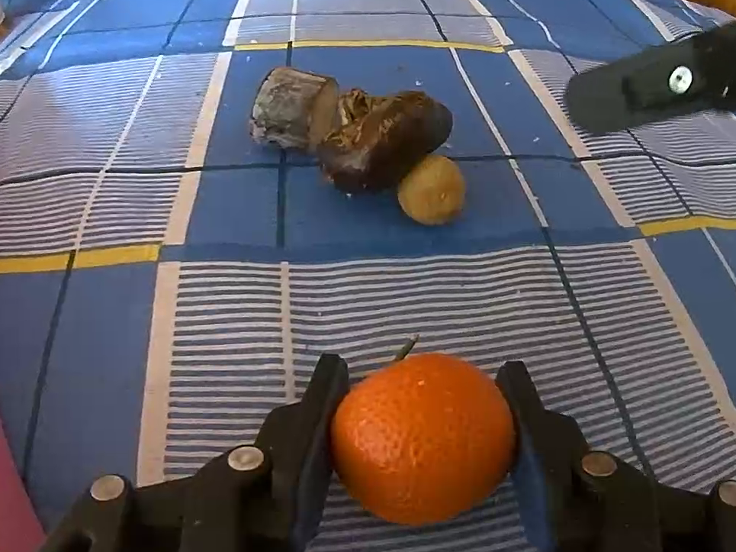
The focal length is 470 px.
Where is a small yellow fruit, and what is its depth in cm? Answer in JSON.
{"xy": [429, 194], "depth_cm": 15.5}
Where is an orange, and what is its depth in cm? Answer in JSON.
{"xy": [424, 435], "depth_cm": 8.1}
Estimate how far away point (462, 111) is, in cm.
22.0
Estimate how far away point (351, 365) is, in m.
0.126
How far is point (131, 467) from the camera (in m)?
0.094
